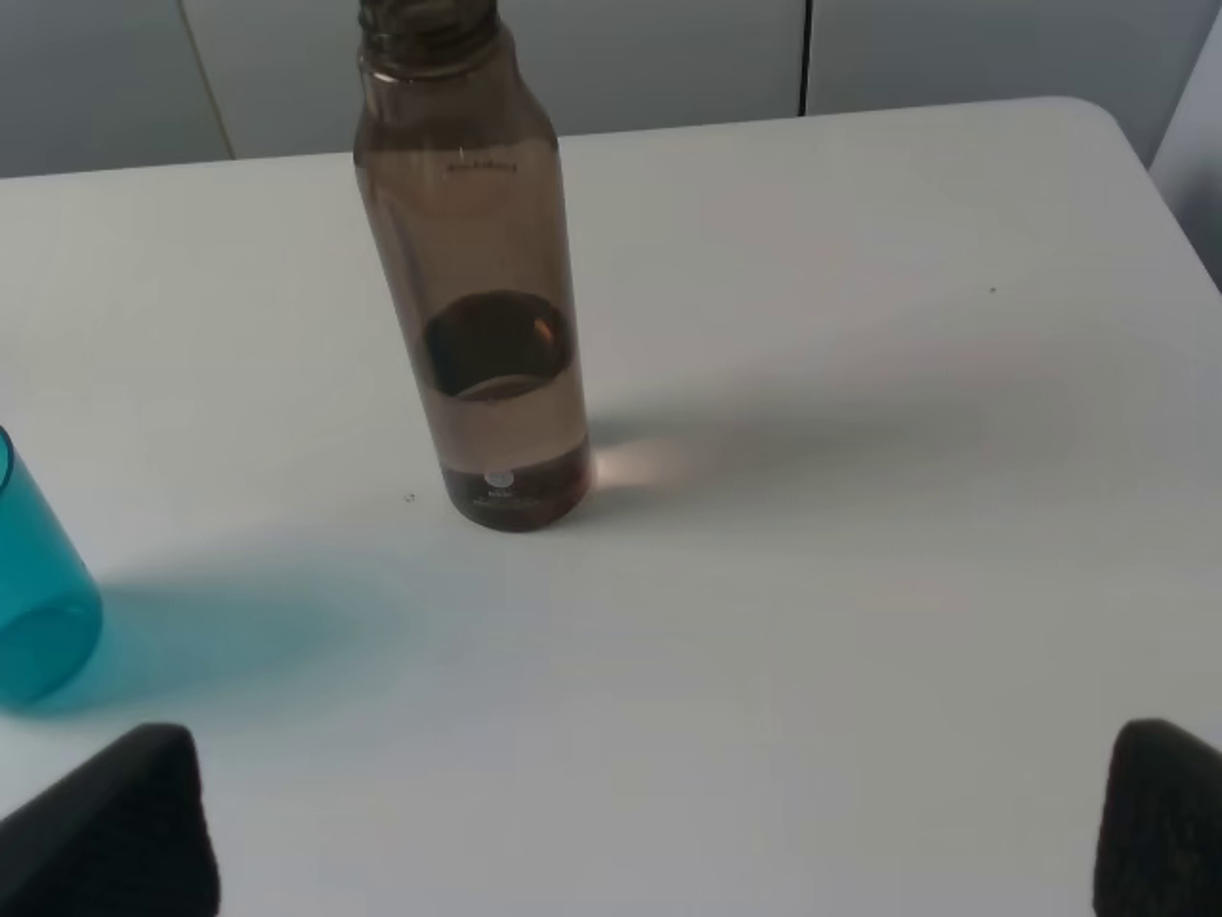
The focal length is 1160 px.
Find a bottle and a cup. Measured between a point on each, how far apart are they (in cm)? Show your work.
Bottle: at (480, 287), depth ≈ 32.3 cm
Cup: at (35, 583), depth ≈ 34.9 cm
Difference across the image ≈ 15.9 cm
Depth difference = 34.9 - 32.3 = 2.6 cm
Distance = √(difference across the image² + depth difference²) = √(15.9² + 2.6²) = 16.1 cm
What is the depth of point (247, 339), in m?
0.489
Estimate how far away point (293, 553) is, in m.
0.408
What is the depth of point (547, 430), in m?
0.376
